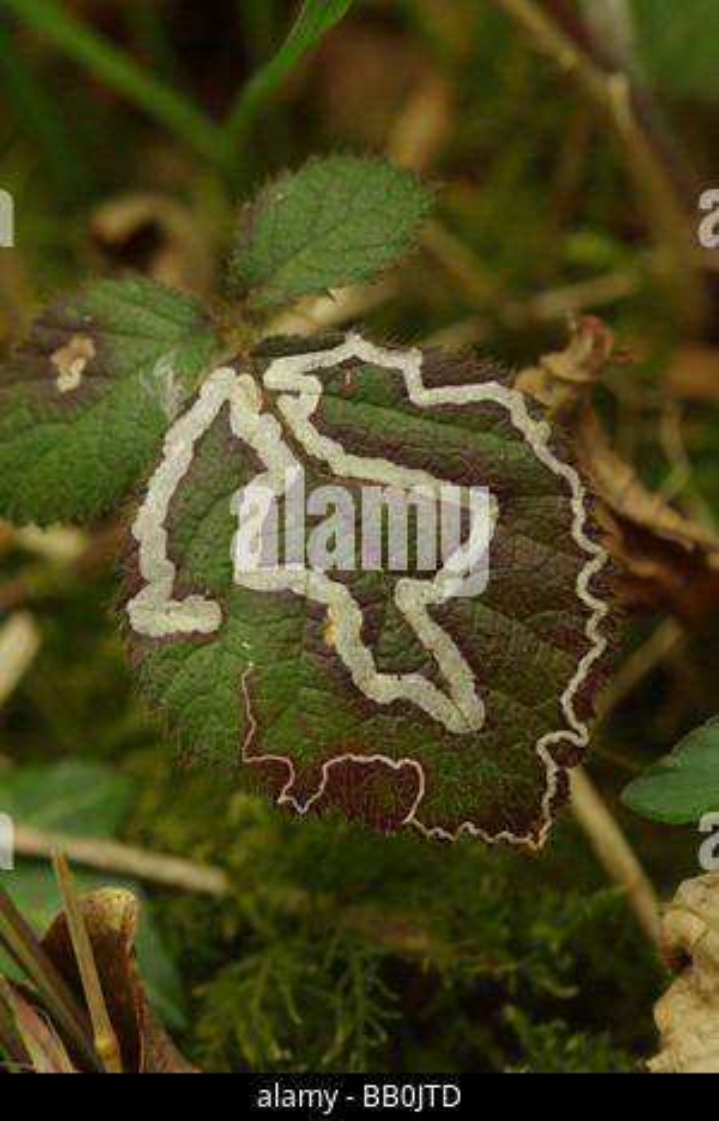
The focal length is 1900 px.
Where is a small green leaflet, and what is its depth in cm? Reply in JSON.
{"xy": [375, 616], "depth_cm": 13.1}
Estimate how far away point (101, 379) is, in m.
0.14
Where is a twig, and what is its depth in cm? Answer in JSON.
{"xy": [121, 861], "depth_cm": 16.2}
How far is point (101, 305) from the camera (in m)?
0.15
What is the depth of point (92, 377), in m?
0.14
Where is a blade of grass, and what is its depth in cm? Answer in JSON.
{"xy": [87, 968], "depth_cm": 13.9}
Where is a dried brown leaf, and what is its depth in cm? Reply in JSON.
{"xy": [118, 978], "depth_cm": 14.4}
